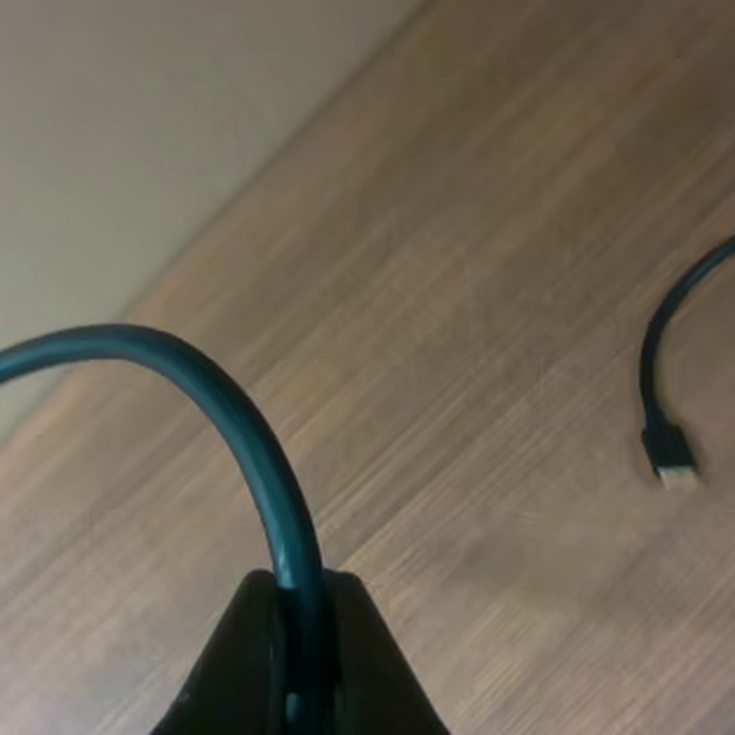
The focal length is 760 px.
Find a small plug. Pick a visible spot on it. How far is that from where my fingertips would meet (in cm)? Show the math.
Where the fingertips would meet: pixel (305, 609), depth ≈ 9.5 cm
Small plug: pixel (672, 459), depth ≈ 30.0 cm
Ahead = object depth − fingertip depth = 30.0 − 9.5 = 20.5 cm
Right of the fingertips ≈ 14.5 cm
Down from the fingertips ≈ 1.7 cm
Total distance = √(ahead² + right² + down²) = √(20.5² + 14.5² + 1.7²) = 25.2 cm
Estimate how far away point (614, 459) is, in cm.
31.3
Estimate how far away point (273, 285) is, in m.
0.46
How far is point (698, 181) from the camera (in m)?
0.35
